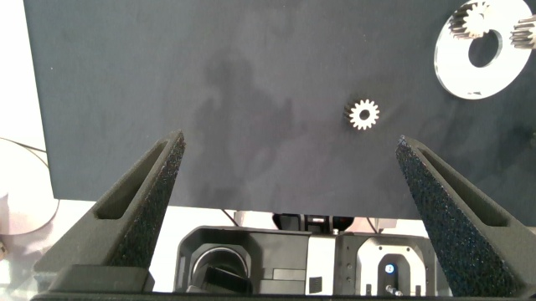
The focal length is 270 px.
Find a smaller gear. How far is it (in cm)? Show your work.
Position in the image: (362, 112)
Edges: (347, 118), (379, 111)
Span in the image = √((379 - 347)² + (118 - 111)²) = 33 px
Physical span ≈ 4.4 cm
Depth = focal length × physical span / span in the image = 270 × 4.4 / 33 = 36.0 cm
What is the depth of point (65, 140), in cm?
36.7
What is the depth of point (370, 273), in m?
0.527
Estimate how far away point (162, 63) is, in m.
0.347
